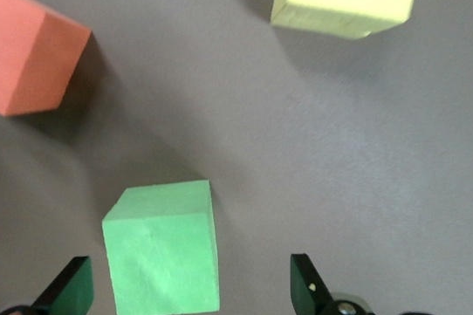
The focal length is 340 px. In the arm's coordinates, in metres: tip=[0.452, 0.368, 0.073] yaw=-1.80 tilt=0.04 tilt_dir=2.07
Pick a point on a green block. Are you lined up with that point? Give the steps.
Green block: at (161, 262)
Spot straight below the gripper: (195, 241)
Error right in the picture ≈ -0.019 m
Error up in the picture ≈ -0.013 m
Picture right, in the arm's axes = (cos(yaw), sin(yaw)) = (cos(-1.80), sin(-1.80)) = (-0.227, -0.974)
Picture up, in the arm's axes = (-sin(yaw), cos(yaw)) = (0.974, -0.227)
Move = error right × picture right + error up × picture up = -0.019 × (-0.227, -0.974) + (-0.013) × (0.974, -0.227) = (-0.008, 0.021) m
New position = tip + move = (0.452, 0.368) + (-0.008, 0.021) = (0.444, 0.389) m
Length of the move = √((-0.008)² + 0.021²) = 0.022 m
Lined up (within 0.02 m)? 0.022 ≥ 0.02, so no
